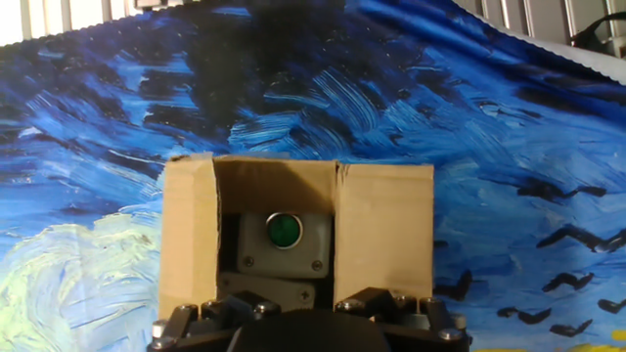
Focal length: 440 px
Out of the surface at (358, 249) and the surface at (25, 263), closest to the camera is the surface at (358, 249).
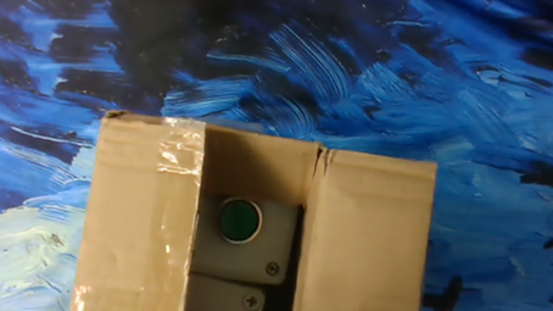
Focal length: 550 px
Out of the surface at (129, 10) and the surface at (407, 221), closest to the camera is the surface at (407, 221).
